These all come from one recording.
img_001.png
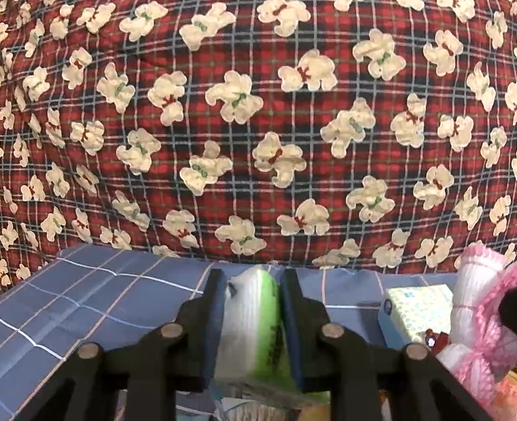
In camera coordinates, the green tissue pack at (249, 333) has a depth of 4 in.
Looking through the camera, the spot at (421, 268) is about 17 in away.
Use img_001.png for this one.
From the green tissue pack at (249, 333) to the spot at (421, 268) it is 17 in.
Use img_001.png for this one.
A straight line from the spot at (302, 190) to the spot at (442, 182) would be 9 in long.
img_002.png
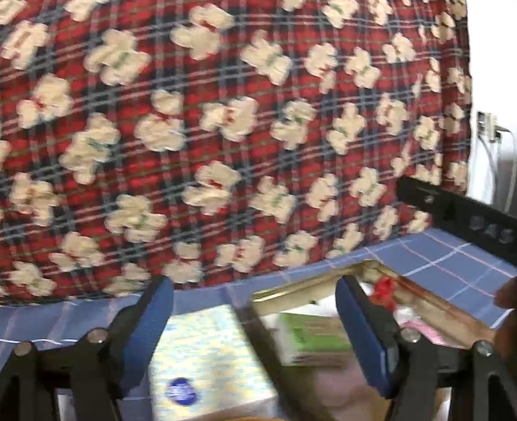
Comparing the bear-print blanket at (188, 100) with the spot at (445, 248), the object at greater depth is the spot at (445, 248).
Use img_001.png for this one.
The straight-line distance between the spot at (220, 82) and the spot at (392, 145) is 10 in.
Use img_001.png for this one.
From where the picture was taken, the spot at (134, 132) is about 15 in away.
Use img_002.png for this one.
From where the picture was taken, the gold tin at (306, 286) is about 14 in away.
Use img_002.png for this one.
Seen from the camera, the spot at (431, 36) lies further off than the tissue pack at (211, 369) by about 10 in.
